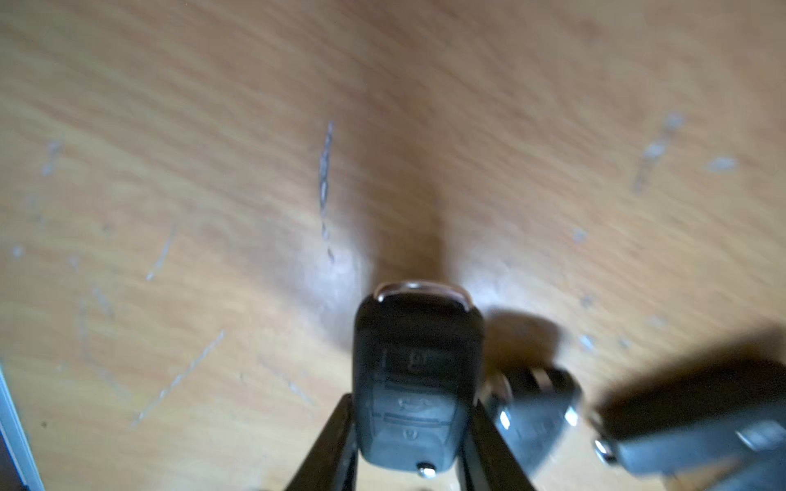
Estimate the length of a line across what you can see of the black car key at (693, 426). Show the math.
Physical span ≈ 3.2 cm
Edge pixels: (684, 377), (701, 464)
Span in pixels = √((701 - 684)² + (464 - 377)²) = 89 px
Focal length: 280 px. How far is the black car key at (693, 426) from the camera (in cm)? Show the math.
Depth = focal length × physical span / span in pixels = 280 × 3.2 / 89 = 10.1 cm
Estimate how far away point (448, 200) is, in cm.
7.7
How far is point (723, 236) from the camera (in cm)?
8.1
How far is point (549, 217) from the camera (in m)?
0.079
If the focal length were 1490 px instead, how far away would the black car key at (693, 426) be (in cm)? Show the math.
Depth = focal length × physical span / span in pixels = 1490 × 3.2 / 89 = 53.6 cm
